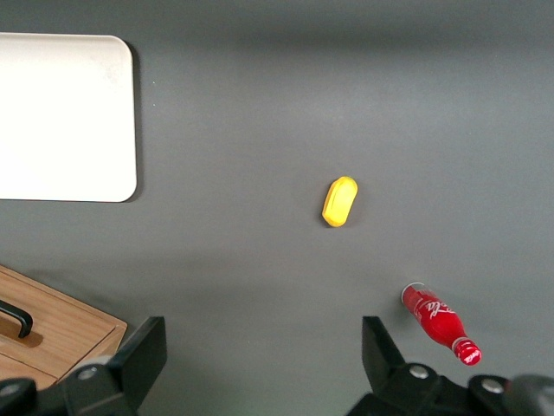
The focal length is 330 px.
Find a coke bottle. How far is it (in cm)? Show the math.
Pixel: (439, 323)
Edges: (430, 337), (455, 312)
Size in pixels = √((455 − 430)² + (337 − 312)²) = 35 px
Actual size ≈ 5.2 cm
Depth = focal length × actual size / size in pixels = 330 × 5.2 / 35 = 49.0 cm
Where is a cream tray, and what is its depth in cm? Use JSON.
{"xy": [60, 116], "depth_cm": 54.7}
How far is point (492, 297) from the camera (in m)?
0.596
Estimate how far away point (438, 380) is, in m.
0.091
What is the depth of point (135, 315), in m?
0.598
